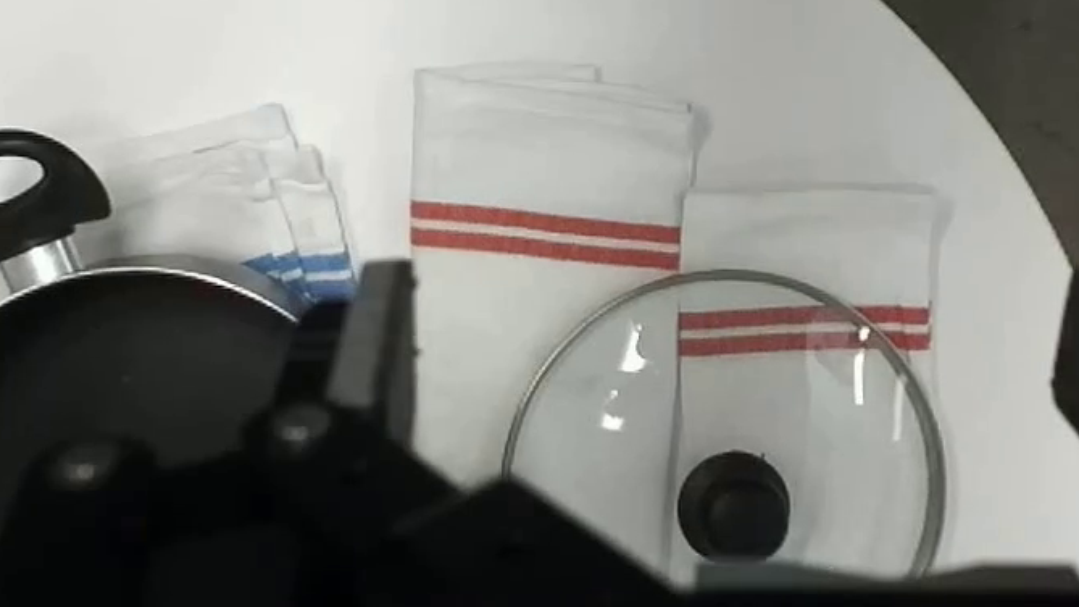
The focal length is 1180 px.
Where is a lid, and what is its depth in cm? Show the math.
Location: (726, 423)
Edges: (510, 435), (934, 418)
Size in the image = sqrt((934 - 510)^2 + (435 - 418)^2) = 424 px
True size: about 23.9 cm
Depth = focal length * true size / size in the image = 1180 * 23.9 / 424 = 66.5 cm
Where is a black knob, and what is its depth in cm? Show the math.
Location: (734, 488)
Edges: (678, 506), (789, 506)
Size in the image = 789 - 678 = 111 px
True size: about 5.9 cm
Depth = focal length * true size / size in the image = 1180 * 5.9 / 111 = 62.7 cm
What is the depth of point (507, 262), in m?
0.65
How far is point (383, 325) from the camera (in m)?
0.14
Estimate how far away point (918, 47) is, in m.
0.66
